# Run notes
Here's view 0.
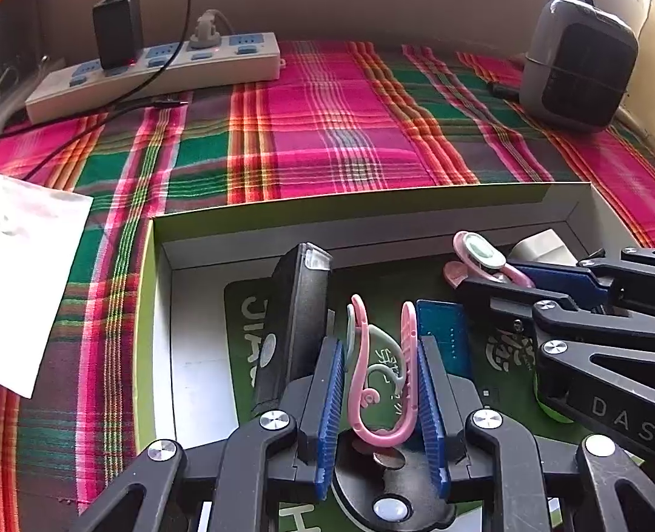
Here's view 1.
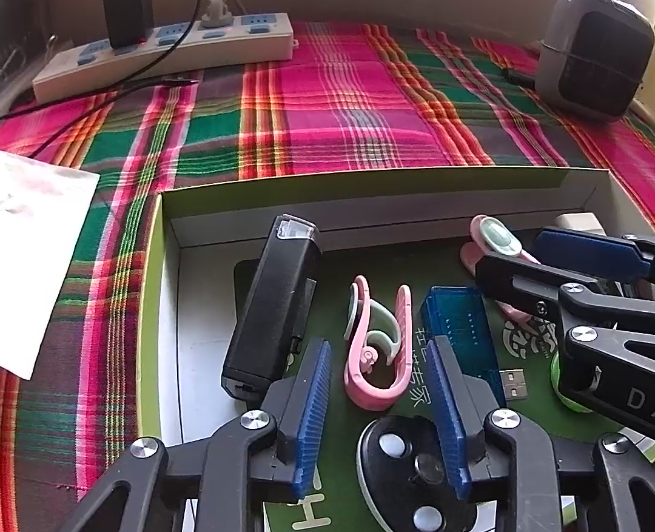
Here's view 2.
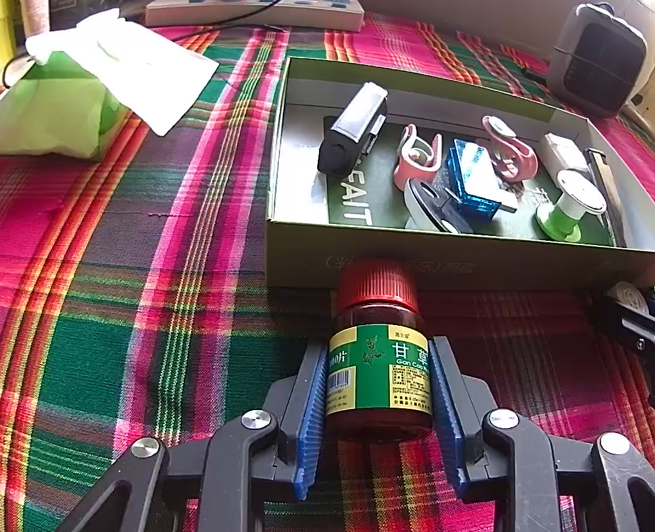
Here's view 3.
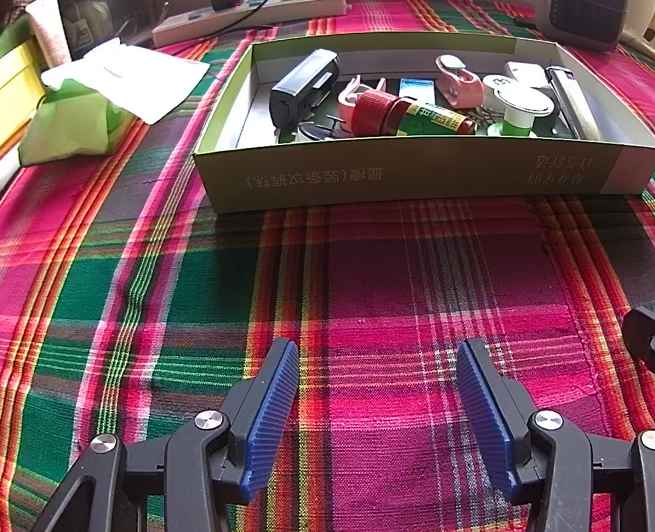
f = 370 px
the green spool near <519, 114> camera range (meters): 0.166
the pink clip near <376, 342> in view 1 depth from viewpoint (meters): 0.131
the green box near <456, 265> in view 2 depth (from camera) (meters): 0.139
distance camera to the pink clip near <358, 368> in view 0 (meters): 0.115
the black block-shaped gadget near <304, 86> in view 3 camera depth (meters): 0.201
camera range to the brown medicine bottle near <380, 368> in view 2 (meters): 0.099
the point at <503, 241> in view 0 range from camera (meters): 0.195
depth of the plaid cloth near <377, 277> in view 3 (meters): 0.148
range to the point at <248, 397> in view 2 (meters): 0.120
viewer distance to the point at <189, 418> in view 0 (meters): 0.129
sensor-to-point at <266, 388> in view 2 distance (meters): 0.123
